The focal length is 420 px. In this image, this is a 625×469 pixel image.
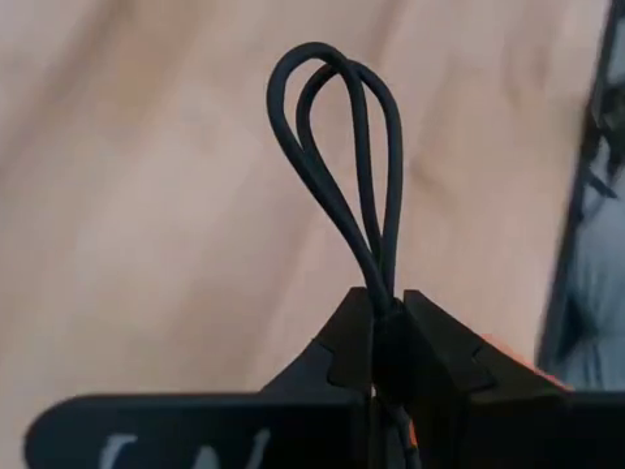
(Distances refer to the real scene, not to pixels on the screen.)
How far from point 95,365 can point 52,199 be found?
0.08m

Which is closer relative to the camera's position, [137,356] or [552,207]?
[137,356]

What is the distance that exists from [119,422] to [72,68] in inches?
8.95

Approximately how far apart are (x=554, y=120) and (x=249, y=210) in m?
0.31

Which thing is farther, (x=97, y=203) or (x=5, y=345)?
(x=97, y=203)

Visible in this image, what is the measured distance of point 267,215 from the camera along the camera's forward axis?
0.816 ft

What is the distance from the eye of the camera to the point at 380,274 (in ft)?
0.34

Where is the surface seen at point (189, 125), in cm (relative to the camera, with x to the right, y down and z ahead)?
(-6.6, -5.9, 23.7)

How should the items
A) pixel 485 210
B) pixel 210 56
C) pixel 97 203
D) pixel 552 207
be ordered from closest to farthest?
1. pixel 97 203
2. pixel 210 56
3. pixel 485 210
4. pixel 552 207

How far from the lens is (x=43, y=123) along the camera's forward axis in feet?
0.68

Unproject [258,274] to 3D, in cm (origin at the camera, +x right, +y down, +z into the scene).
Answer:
(-3.0, 2.2, 24.2)

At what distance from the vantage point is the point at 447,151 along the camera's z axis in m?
0.32

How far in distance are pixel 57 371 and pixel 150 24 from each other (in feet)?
0.59

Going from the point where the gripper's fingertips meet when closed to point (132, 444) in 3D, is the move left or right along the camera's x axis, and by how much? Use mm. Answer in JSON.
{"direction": "left", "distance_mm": 36}

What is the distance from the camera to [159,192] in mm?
226

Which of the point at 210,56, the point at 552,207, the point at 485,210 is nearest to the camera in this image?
the point at 210,56

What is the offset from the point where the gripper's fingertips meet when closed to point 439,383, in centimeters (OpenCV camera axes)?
(0.1, 0.4, -4.1)

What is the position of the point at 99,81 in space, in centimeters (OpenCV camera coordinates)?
(-10.6, -7.7, 22.1)

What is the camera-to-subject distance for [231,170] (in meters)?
0.24

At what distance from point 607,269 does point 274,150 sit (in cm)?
70.5

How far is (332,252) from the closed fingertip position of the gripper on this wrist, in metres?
0.16

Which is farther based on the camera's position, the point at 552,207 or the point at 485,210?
the point at 552,207

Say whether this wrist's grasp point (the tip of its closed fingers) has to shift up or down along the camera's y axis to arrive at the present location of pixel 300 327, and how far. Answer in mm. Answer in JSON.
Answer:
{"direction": "down", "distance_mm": 34}

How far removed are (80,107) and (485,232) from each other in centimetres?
27.8

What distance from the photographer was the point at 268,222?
24.8 cm

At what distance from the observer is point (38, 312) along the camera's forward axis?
0.648 feet

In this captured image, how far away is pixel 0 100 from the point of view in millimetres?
203
